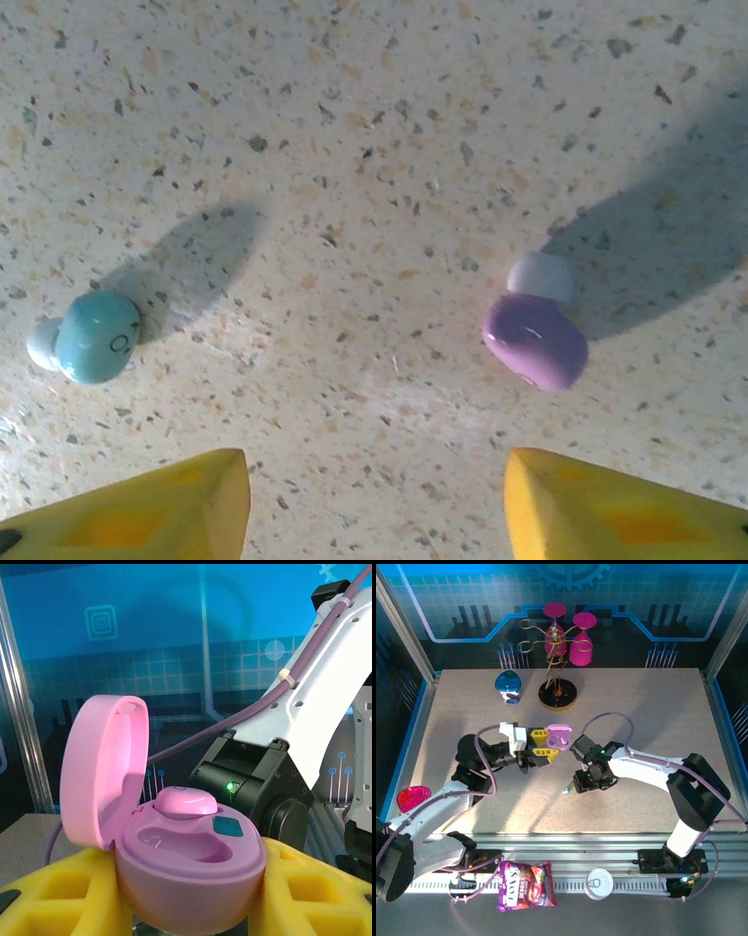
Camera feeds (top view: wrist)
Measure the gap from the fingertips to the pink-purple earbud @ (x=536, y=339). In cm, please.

Around 4.1 centimeters.

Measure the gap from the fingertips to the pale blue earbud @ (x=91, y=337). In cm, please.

Around 6.5 centimeters.

